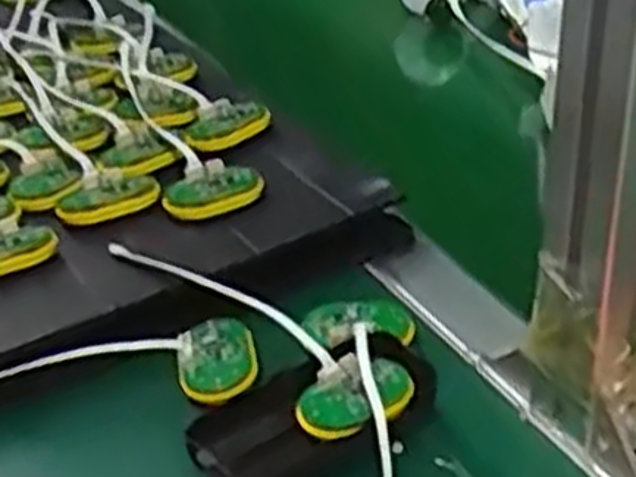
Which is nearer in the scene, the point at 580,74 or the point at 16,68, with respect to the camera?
the point at 580,74

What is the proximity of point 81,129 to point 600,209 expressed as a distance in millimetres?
360

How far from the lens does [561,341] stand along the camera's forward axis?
1.495ft

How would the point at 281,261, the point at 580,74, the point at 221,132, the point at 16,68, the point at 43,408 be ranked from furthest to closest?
the point at 16,68 → the point at 221,132 → the point at 281,261 → the point at 43,408 → the point at 580,74

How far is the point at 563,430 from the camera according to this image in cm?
48.5

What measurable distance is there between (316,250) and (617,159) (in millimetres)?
214

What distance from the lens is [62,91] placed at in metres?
0.695

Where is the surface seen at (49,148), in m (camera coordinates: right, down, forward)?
(-0.157, -0.052, 0.647)

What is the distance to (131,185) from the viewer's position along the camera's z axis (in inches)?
23.48

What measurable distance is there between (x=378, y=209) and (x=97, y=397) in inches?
7.22

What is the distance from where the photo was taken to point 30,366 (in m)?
0.509

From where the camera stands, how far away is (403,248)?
617 millimetres

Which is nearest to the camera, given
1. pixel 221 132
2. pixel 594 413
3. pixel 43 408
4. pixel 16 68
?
pixel 594 413

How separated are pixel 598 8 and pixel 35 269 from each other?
12.32 inches

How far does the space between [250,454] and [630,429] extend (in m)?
0.162

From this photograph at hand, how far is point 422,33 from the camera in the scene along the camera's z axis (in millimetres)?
891

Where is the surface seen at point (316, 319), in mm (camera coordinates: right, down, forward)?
(-1, 40, 543)

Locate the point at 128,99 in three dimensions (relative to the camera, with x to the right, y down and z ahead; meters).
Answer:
(-0.120, -0.088, 0.701)

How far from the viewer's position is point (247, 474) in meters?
0.462

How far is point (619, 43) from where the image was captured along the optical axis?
379 mm

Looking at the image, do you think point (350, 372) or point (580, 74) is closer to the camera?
point (580, 74)

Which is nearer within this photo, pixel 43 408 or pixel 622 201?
pixel 622 201
